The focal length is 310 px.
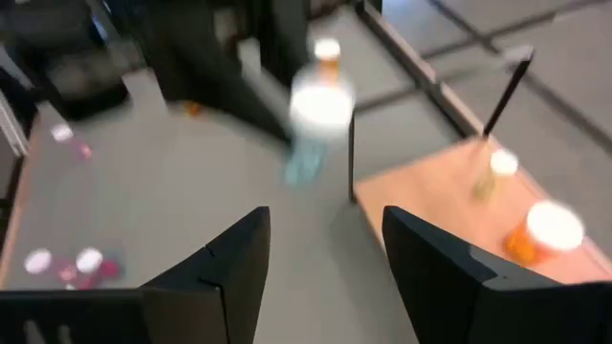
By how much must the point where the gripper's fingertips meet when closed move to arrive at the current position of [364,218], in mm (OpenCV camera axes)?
(72, 47, 317)

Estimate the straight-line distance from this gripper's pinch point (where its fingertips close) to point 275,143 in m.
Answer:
0.05

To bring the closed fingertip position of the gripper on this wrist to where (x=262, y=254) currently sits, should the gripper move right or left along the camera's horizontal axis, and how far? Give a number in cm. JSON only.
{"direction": "left", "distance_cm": 2.3}

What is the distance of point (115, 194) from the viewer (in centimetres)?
50.4

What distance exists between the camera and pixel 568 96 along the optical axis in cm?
151.5

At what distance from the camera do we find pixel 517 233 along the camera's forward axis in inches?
12.34

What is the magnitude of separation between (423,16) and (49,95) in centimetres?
232.4

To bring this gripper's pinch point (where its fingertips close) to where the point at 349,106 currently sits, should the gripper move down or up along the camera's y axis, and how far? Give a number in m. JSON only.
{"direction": "up", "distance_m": 0.045}

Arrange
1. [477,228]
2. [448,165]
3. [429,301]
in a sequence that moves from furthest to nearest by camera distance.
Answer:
[448,165] > [477,228] > [429,301]

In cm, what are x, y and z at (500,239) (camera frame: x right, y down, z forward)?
(22.0, 7.7, 34.5)

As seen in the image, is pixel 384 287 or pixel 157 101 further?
pixel 157 101

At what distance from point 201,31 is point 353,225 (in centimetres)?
33.9

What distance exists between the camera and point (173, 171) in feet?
1.69

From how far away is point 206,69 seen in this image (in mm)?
136

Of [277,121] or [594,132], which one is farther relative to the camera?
[594,132]

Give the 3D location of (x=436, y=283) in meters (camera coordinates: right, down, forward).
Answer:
(0.031, 0.026, 0.072)

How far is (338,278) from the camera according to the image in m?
0.39

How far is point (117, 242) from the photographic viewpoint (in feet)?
1.49

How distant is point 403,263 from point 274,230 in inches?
14.04

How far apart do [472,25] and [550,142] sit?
3.108 feet

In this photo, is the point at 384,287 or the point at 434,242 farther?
the point at 384,287

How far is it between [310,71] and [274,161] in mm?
355

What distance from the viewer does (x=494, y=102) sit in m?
1.55

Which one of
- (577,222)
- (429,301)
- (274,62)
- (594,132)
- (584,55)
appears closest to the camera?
(429,301)

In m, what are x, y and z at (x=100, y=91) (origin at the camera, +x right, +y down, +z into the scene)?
(-0.103, -0.040, 0.156)

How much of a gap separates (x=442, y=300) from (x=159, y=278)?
2.42 inches

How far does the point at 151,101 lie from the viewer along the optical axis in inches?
24.42
